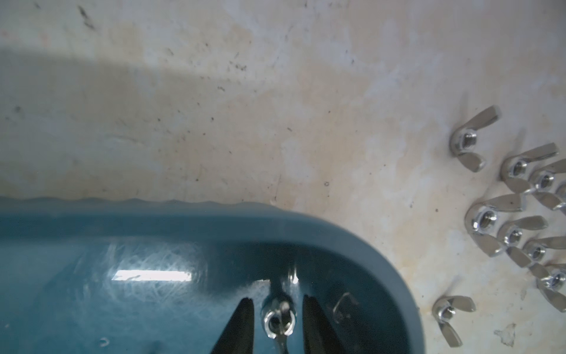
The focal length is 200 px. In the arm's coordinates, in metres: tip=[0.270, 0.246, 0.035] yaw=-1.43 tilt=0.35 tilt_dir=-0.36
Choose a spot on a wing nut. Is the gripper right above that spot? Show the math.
Wing nut: at (279, 320)
Going straight down, the gripper lands at: (283, 276)
Error right in the image ≈ -0.003 m
Error up in the image ≈ -0.020 m
Image right, in the arm's axes = (cos(yaw), sin(yaw)) = (cos(-1.43), sin(-1.43)) = (0.140, -0.990)
Image up, in the arm's axes = (-sin(yaw), cos(yaw)) = (0.990, 0.140)
Move = error right × image right + error up × image up = -0.003 × (0.140, -0.990) + (-0.020) × (0.990, 0.140) = (-0.020, 0.000) m
New position = tip + move = (0.270, 0.246) + (-0.020, 0.000) = (0.250, 0.246) m
Distance to move = √((-0.020)² + 0.000²) = 0.02000 m
Lined up (within 0.02 m)? 0.02000 ≥ 0.02, so no
